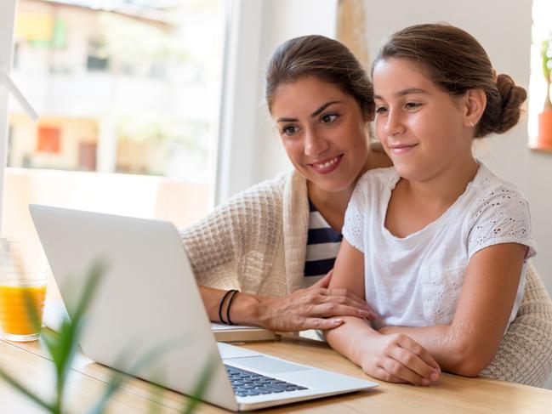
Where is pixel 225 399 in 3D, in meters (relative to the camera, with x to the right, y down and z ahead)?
(-0.05, 0.20, 0.76)

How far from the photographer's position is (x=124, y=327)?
861mm

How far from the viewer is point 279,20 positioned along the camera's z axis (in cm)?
219

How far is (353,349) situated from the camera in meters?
1.12

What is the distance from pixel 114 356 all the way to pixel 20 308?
321 mm

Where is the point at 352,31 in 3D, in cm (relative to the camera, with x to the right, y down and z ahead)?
(22, -50, 208)

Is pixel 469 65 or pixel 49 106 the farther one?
pixel 49 106

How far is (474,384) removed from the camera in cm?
102

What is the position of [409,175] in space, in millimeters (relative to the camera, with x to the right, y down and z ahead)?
(234, -55, 1292)

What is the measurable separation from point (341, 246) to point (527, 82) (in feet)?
4.57

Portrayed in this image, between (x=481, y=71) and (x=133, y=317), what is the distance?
2.53 feet

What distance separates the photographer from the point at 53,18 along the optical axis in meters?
1.85

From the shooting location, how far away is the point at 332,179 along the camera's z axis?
4.92 feet

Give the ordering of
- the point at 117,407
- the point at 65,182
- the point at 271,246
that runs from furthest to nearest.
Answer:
the point at 65,182 → the point at 271,246 → the point at 117,407

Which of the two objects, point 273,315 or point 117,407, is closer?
point 117,407

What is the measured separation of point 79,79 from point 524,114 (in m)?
1.14

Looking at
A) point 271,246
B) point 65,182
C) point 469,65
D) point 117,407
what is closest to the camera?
point 117,407

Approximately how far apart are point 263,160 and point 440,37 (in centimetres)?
102

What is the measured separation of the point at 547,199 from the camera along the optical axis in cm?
256

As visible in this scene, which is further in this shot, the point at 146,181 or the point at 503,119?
the point at 146,181

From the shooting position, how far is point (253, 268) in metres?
1.61

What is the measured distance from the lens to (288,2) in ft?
7.09

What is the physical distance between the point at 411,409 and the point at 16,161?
4.22 feet
